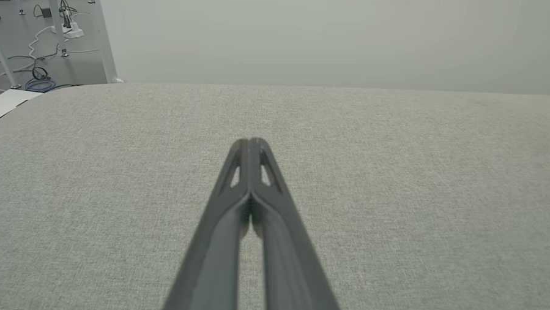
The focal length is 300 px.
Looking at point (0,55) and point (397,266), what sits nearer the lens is point (397,266).
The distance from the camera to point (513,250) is 26 centimetres.
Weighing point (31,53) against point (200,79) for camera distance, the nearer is point (200,79).
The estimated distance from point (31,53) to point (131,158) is 169 centimetres.
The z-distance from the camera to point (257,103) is 41 centimetres.
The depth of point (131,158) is 30 centimetres.
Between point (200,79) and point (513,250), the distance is 62 centimetres.
